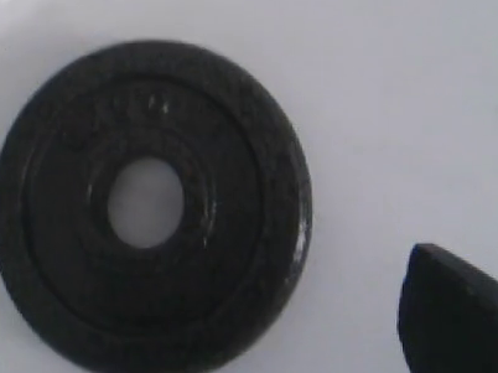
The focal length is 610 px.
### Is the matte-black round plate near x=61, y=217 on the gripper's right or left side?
Left, that's it.

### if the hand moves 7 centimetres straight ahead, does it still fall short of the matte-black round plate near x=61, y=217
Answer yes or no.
no

